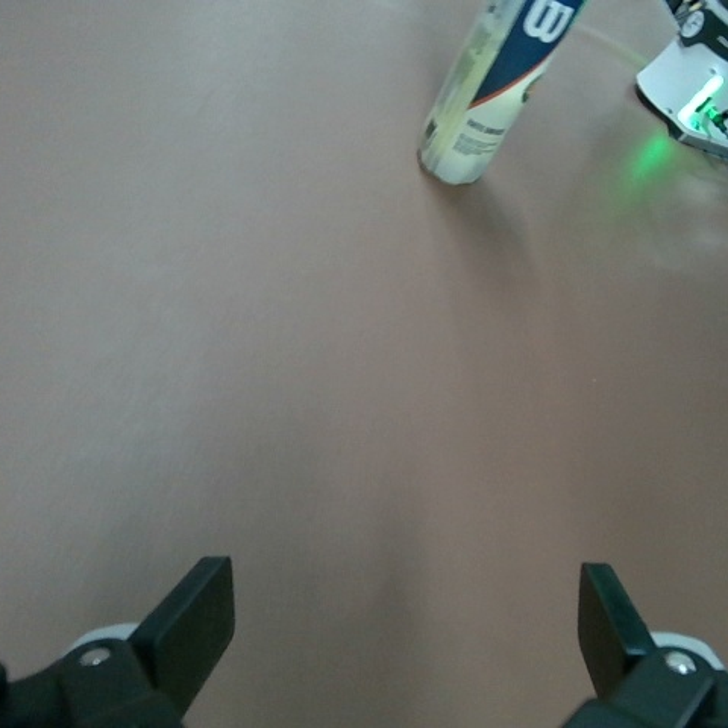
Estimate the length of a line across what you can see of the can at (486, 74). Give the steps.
True span ≈ 6.9 cm
Edges: (458, 58), (526, 98)
Span in pixels = √((526 - 458)² + (98 - 58)²) = 79 px
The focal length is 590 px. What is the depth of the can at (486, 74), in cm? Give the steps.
Depth = focal length · true span / span in pixels = 590 · 6.9 / 79 = 51.5 cm
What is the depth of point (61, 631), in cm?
27.1
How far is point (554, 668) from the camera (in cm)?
36.4
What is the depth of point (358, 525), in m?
0.360
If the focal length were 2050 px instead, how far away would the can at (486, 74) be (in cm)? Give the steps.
Depth = focal length · true span / span in pixels = 2050 · 6.9 / 79 = 179.1 cm
